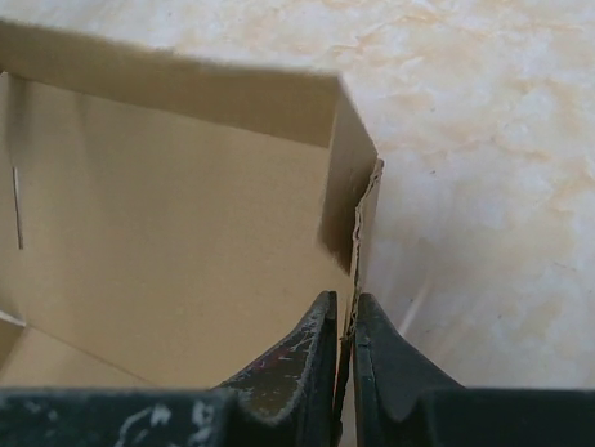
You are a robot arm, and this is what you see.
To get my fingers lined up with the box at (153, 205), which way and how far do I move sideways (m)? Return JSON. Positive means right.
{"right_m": -0.109}
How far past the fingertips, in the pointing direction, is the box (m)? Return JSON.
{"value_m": 0.119}
